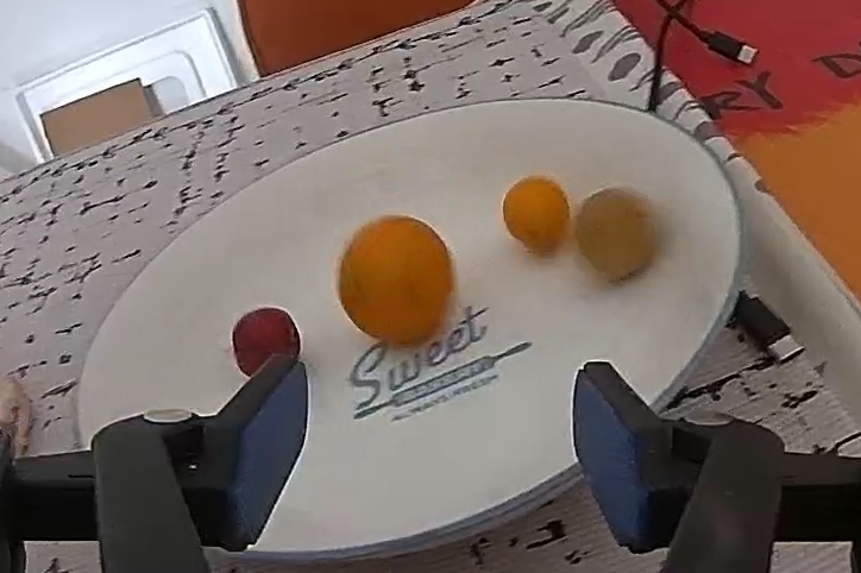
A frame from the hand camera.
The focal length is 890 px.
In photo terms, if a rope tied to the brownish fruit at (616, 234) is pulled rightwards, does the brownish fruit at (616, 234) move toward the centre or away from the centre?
Away from the centre
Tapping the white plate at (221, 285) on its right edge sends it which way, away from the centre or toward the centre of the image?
Away from the centre
